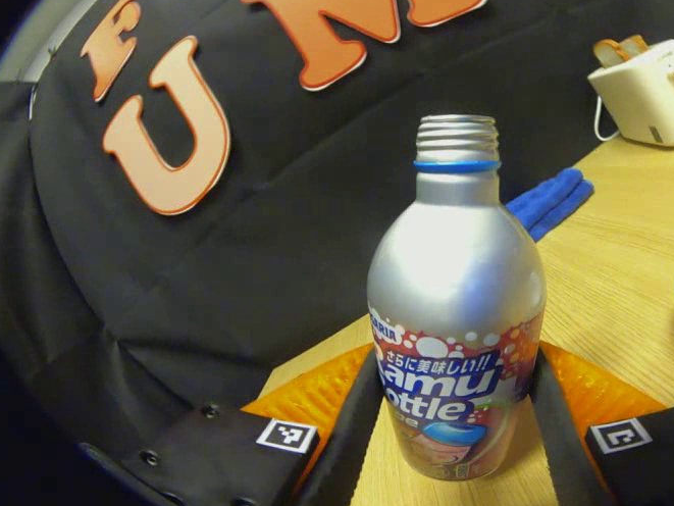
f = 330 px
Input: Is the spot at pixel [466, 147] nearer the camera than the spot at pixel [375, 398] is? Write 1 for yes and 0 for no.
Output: 1
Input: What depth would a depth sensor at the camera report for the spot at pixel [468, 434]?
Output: Maybe 0.100 m.
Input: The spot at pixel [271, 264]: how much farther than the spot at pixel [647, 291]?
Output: Roughly 0.401 m farther from the camera.
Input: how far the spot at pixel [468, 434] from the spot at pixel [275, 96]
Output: About 0.535 m, straight-line.
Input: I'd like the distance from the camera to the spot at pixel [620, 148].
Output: It's roughly 0.394 m from the lens.
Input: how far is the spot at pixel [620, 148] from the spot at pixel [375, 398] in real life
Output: I get 0.627 m.
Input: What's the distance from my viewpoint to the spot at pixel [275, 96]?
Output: Close to 0.469 m.
